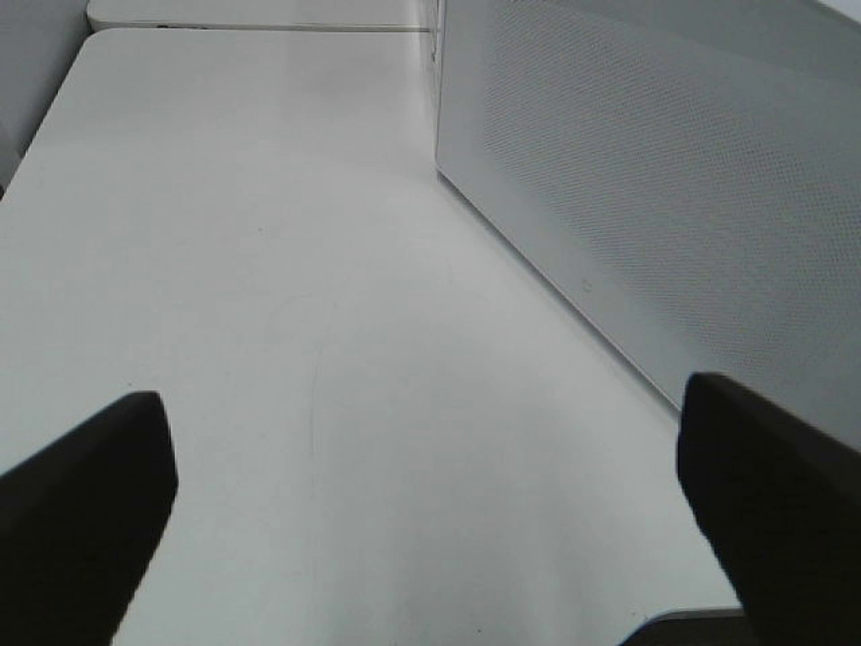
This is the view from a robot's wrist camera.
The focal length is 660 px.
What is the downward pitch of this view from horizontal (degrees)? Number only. 52
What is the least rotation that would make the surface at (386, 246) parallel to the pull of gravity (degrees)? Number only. 90
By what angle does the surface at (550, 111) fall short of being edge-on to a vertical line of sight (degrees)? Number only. 1
